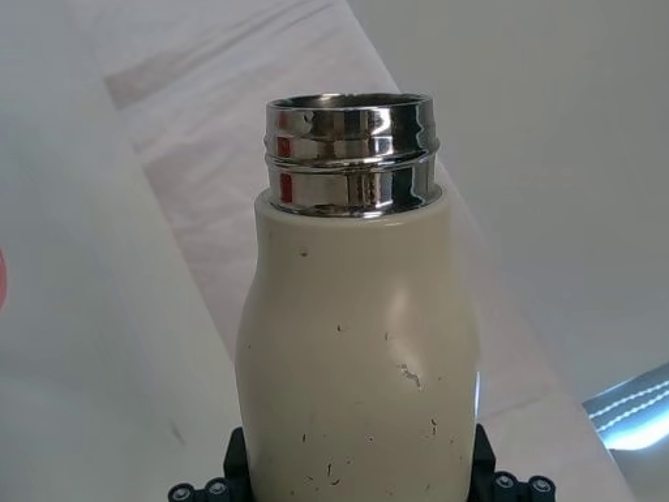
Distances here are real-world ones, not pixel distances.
[request] Could you work out the distance between the point at (639, 443) and the point at (111, 231)?
[reply] 29.5 inches.
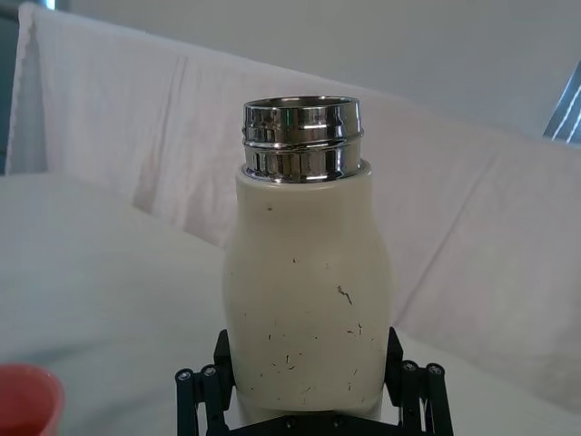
[request] Could you work out the distance between the point at (100, 419) and the point at (549, 74)?
[reply] 30.6 inches.
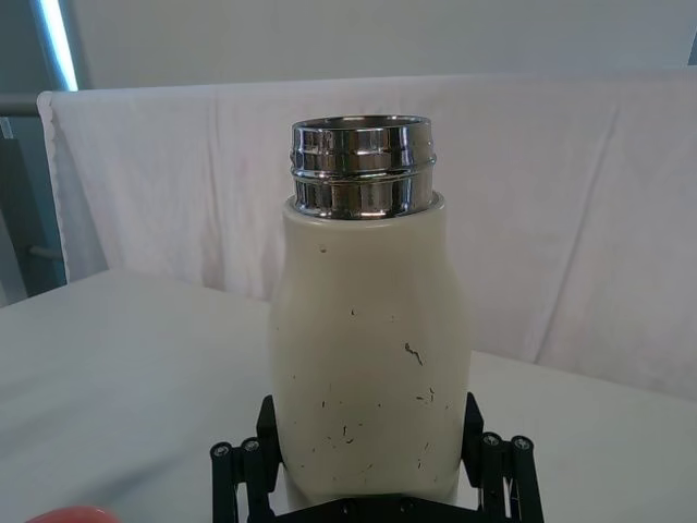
[request] Could you work out the distance between the point at (297, 442) and the point at (600, 375)?
[reply] 18.8 inches.
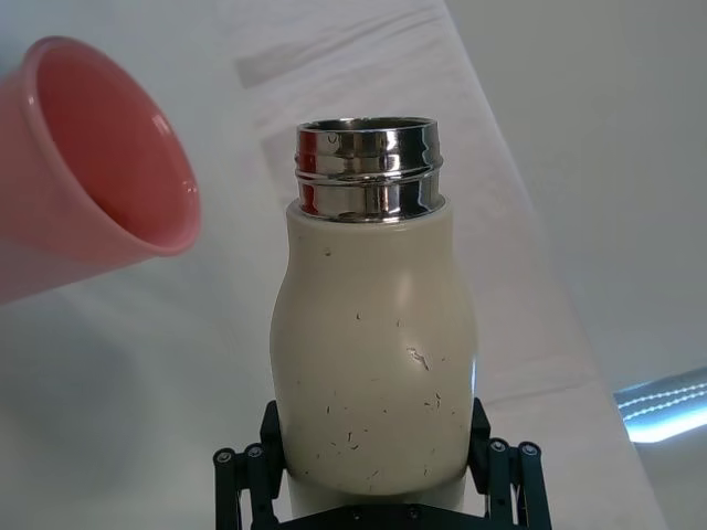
[request] Could you work out the distance between the point at (488, 170) and the point at (294, 455)?
[reply] 20.2 inches.
